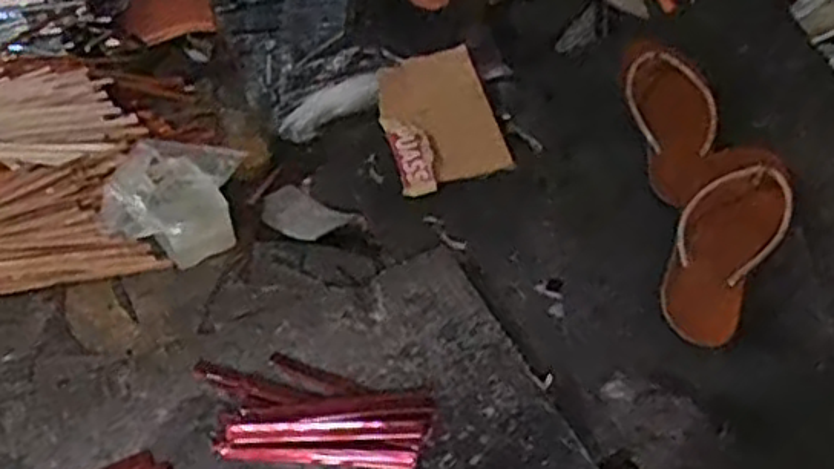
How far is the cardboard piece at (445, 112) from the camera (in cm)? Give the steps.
Edge pixels: (420, 56), (461, 179)
True span ≈ 13.7 cm
Span in the image = √((461 - 420)² + (179 - 56)²) = 130 px
Focal length ≈ 890 px
Depth = focal length × true span / span in the image = 890 × 13.7 / 130 = 93.8 cm
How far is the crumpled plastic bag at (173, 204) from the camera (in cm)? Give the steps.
Edge pixels: (100, 211), (229, 211)
True span ≈ 12.4 cm
Span in the image = 229 - 100 = 129 px
Depth = focal length × true span / span in the image = 890 × 12.4 / 129 = 85.6 cm
